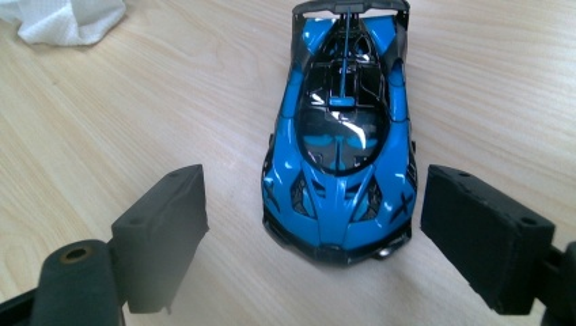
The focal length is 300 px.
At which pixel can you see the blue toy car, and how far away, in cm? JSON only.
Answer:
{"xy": [343, 136], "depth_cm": 13.5}

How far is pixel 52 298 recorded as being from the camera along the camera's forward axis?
50 millimetres

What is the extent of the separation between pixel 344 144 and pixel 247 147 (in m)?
0.062

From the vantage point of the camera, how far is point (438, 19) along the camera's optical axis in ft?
0.681

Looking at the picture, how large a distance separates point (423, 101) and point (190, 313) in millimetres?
165

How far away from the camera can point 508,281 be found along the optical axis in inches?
2.48

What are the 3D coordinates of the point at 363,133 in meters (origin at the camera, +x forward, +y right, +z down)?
(0.134, 0.034, -0.013)

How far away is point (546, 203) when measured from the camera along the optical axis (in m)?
0.133

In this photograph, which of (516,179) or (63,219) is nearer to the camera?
(516,179)

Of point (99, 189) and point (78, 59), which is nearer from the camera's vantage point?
point (99, 189)

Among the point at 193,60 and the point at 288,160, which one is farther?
the point at 193,60

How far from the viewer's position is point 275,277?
132 millimetres

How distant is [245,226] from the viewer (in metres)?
0.147

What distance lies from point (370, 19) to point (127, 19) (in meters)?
0.224

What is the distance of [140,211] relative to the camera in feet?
0.230

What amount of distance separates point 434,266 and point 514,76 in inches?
5.01

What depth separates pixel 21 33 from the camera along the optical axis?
25.0cm

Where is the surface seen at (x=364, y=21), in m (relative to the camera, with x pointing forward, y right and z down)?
(0.162, 0.043, -0.078)
